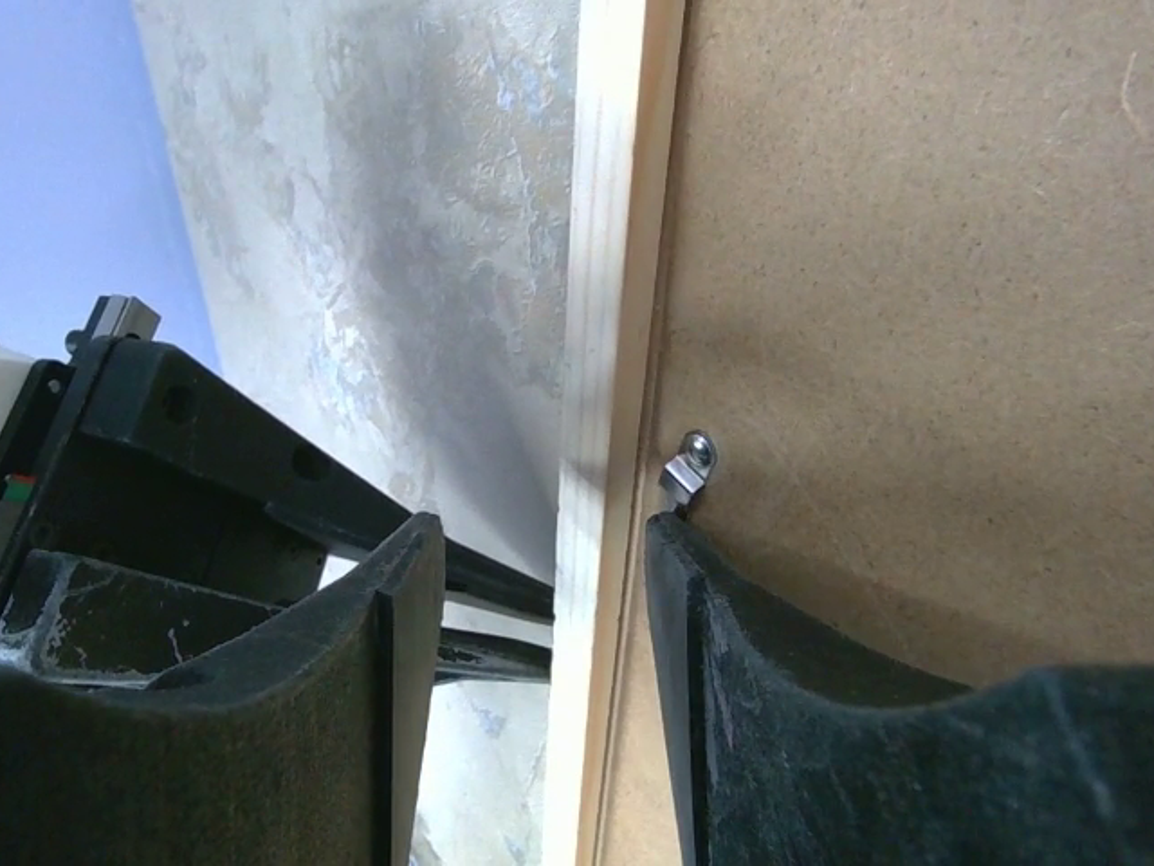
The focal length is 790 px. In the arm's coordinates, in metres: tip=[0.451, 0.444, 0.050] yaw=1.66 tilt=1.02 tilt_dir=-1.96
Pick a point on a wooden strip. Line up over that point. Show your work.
Wooden strip: at (631, 53)
Spot straight below the gripper: (593, 507)
Error right in the picture ≈ 0.006 m
Error up in the picture ≈ 0.081 m
Picture right, in the arm's axes = (cos(yaw), sin(yaw)) = (cos(1.66), sin(1.66)) = (-0.089, 0.996)
Picture up, in the arm's axes = (-sin(yaw), cos(yaw)) = (-0.996, -0.089)
Move = error right × picture right + error up × picture up = 0.006 × (-0.089, 0.996) + 0.081 × (-0.996, -0.089) = (-0.081, -0.001) m
New position = tip + move = (0.451, 0.444) + (-0.081, -0.001) = (0.370, 0.443) m
Distance to move = √((-0.081)² + (-0.001)²) = 0.081 m
Lined up to begin with (within 0.02 m)? 0.081 ≥ 0.02, so no
